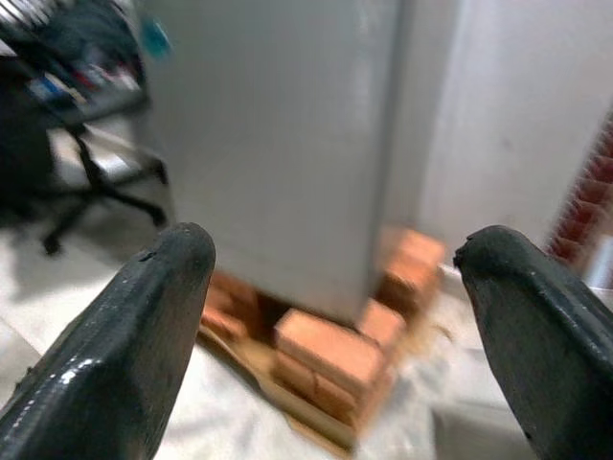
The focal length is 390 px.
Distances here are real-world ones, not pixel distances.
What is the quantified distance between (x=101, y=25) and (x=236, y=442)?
1.135 metres

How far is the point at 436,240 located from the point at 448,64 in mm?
440

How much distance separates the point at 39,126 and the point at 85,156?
35.1cm

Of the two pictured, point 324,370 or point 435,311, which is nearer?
point 324,370

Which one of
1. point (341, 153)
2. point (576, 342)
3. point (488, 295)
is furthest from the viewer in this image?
point (341, 153)

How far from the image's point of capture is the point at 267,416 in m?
0.811

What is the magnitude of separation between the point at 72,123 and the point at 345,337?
2.875 ft

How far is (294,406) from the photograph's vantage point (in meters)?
0.786

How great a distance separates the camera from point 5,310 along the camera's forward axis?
103.5 cm

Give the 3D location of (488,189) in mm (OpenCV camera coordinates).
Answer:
(421, -85, 886)

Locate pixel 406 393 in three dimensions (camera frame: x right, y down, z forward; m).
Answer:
(0.222, 0.371, 0.851)

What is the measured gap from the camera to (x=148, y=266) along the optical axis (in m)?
0.072

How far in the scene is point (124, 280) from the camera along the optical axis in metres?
0.069

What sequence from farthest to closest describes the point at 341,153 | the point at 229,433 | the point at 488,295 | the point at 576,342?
the point at 229,433
the point at 341,153
the point at 488,295
the point at 576,342

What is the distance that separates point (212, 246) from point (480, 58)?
0.841 meters

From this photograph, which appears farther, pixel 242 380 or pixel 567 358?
pixel 242 380

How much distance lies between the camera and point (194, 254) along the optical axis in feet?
0.286

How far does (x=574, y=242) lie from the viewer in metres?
0.815

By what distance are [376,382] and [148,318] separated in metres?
0.780

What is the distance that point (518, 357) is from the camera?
76 millimetres

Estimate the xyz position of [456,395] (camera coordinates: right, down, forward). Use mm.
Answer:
(331, 374, 846)

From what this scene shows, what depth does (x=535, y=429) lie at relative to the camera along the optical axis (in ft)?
0.239

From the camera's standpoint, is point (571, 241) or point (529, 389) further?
point (571, 241)
